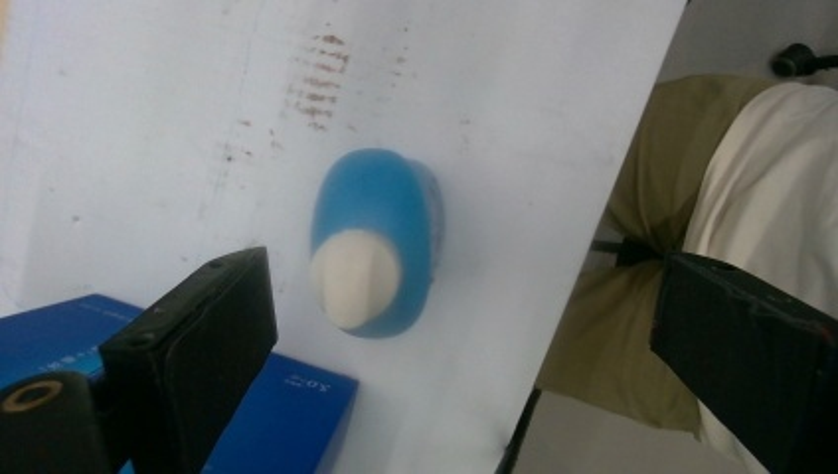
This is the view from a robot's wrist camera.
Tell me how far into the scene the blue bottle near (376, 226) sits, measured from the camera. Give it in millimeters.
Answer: Around 167mm.
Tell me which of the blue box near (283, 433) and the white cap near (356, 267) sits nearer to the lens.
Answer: The white cap is closest.
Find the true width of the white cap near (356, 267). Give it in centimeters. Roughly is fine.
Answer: 3cm or so.
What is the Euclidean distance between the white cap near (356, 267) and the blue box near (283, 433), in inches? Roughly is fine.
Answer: About 7in, straight-line.
